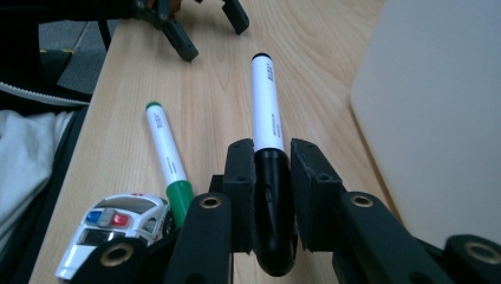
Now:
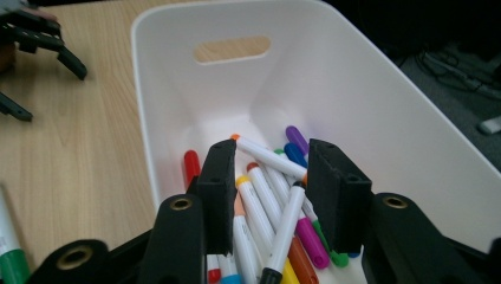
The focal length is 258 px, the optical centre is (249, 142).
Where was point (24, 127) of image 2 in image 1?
[184, 66]
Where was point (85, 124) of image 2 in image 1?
[244, 74]
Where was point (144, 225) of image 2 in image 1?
hidden
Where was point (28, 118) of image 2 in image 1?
[191, 58]
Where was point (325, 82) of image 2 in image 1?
out of view
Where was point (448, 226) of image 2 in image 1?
out of view
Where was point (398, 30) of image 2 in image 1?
out of view
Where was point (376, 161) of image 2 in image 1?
out of view
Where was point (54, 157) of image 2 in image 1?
[214, 99]
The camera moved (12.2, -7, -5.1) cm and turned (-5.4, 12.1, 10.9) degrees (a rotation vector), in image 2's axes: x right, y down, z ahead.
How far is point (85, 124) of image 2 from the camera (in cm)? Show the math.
Match in image 1: (244, 74)
Lens distortion: small
With the camera's turn undone = (244, 74) rotated by (5.4, -12.1, -10.9) degrees = (171, 52)
Disparity in x = 171 - 85 = 86 px
Pixels from centre = 171 - 249 = -78 px
Depth = (focal length × move right - pixels from centre × move ahead) / disparity = (258 × 12.2 - (-78) × (-5.1)) / 86 = (3147.6 - 397.8) / 86 = 2749.8 / 86 = 32.0 cm
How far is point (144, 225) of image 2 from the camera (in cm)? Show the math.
Match in image 1: hidden, so can't triangulate
Estimated depth ≈ 25.1 cm
